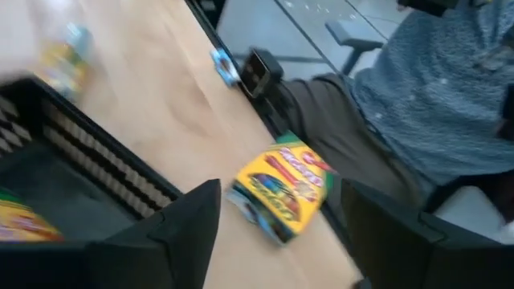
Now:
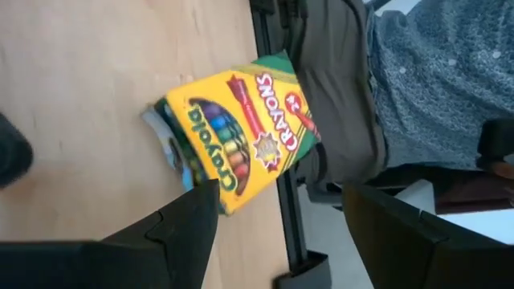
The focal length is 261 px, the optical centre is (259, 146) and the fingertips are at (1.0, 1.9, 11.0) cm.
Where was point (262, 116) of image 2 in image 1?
[291, 171]
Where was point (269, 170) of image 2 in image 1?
[311, 201]
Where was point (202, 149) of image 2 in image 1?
[265, 200]
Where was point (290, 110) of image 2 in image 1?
[308, 162]
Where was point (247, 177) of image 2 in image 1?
[299, 209]
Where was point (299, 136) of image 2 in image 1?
[322, 176]
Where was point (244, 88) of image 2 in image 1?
[275, 159]
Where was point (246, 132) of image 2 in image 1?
[286, 183]
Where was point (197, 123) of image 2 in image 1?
[257, 186]
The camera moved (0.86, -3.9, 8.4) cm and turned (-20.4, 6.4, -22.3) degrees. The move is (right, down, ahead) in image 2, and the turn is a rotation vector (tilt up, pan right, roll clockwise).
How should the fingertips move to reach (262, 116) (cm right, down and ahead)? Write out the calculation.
Match in image 1: (291, 171)
Lens distortion: small
With the camera's turn undone = (291, 171) rotated by (20.4, -6.4, 22.3) degrees = (269, 84)
Disparity in y = 84 - 116 = -32 px
Pixels from centre = 84 - 146 = -62 px
Depth = (focal length × move down - pixels from centre × move ahead) / disparity = (261 × (-3.9) - (-62) × 8.4) / (-32) = (-1017.9 - (-520.8)) / (-32) = -497.1 / (-32) = 15.5 cm
Right of the camera = (x - centre x) × depth / focal length = (262 - 259) × 15.5 / 261 = 0.2 cm
Down from the camera = (y - centre y) × depth / focal length = (116 - 146) × 15.5 / 261 = -1.8 cm
From the fingertips = (right, down, depth) - fingertips = (0.2, -1.8, 15.5) - (1.0, 1.9, 11.0) = (-0.8, -3.7, 4.5) cm
If I closed now, would that point be between the fingertips? no
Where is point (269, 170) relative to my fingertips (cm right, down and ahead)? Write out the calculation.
Match in image 1: (311, 201)
Lens distortion: small
With the camera's turn undone = (311, 201) rotated by (20.4, -6.4, 22.3) degrees = (275, 119)
Disparity in y = 119 - 170 = -51 px
Pixels from centre = 119 - 146 = -27 px
Depth = (focal length × move down - pixels from centre × move ahead) / disparity = (261 × (-3.9) - (-27) × 8.4) / (-51) = (-1017.9 - (-226.8)) / (-51) = -791.1 / (-51) = 15.5 cm
Right of the camera = (x - centre x) × depth / focal length = (269 - 259) × 15.5 / 261 = 0.6 cm
Down from the camera = (y - centre y) × depth / focal length = (170 - 146) × 15.5 / 261 = 1.4 cm
From the fingertips = (right, down, depth) - fingertips = (0.6, 1.4, 15.5) - (1.0, 1.9, 11.0) = (-0.4, -0.5, 4.5) cm
If I closed now, would that point be between the fingertips? no
